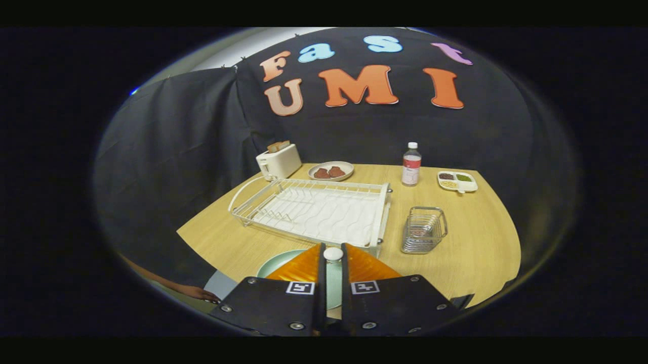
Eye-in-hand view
**Question:** Which has the larger distance to the camera, the spot at pixel [203, 138] or the green plate located at [276, 263]?
A) the green plate located at [276, 263]
B) the spot at pixel [203, 138]
**Answer:** B

**Question:** Could you figure out which of the spot at pixel [397, 289] and the spot at pixel [402, 150] is farther away?
A) the spot at pixel [397, 289]
B) the spot at pixel [402, 150]
**Answer:** B

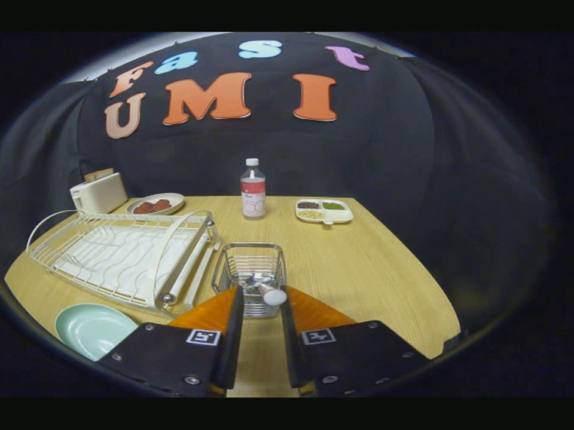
**Question:** Which has the larger distance to the camera, the white toaster located at [98, 192] or the white dish rack located at [125, 257]?
A) the white toaster
B) the white dish rack
**Answer:** A

**Question:** Could you figure out which of the divided snack tray located at [323, 211] and the spot at pixel [314, 349] is farther away?
A) the spot at pixel [314, 349]
B) the divided snack tray located at [323, 211]
**Answer:** B

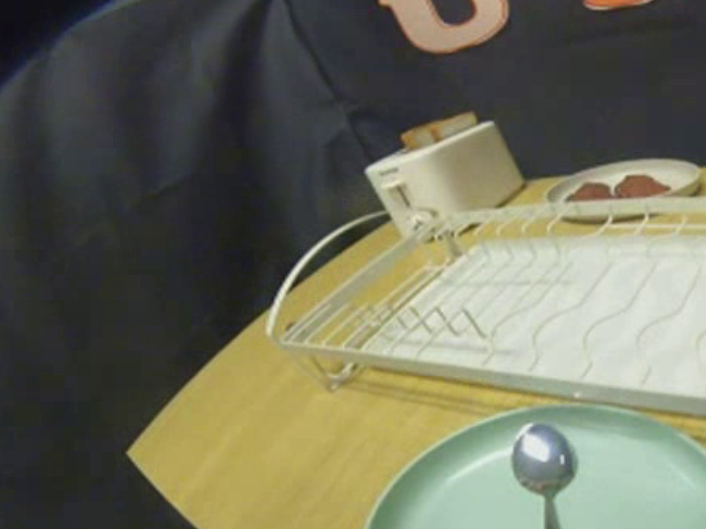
**Question:** Which has the larger distance to the camera, the cream toaster located at [444, 171] or the spot at pixel [572, 262]?
A) the spot at pixel [572, 262]
B) the cream toaster located at [444, 171]
**Answer:** B

**Question:** Could you figure out which of the spot at pixel [258, 234] and the white dish rack located at [596, 316] is farther away?
A) the spot at pixel [258, 234]
B) the white dish rack located at [596, 316]
**Answer:** A

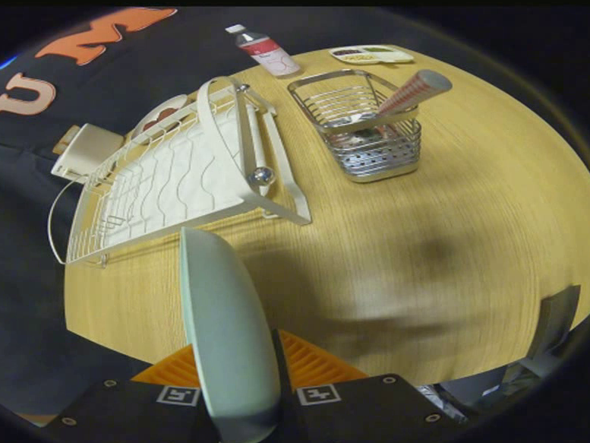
**Question:** Which has the larger distance to the camera, the wooden table located at [433, 270] or the white block located at [83, 152]?
A) the white block
B) the wooden table
**Answer:** A

**Question:** Could you figure out which of the spot at pixel [223, 122] and the spot at pixel [119, 390] is farther away?
A) the spot at pixel [119, 390]
B) the spot at pixel [223, 122]
**Answer:** B

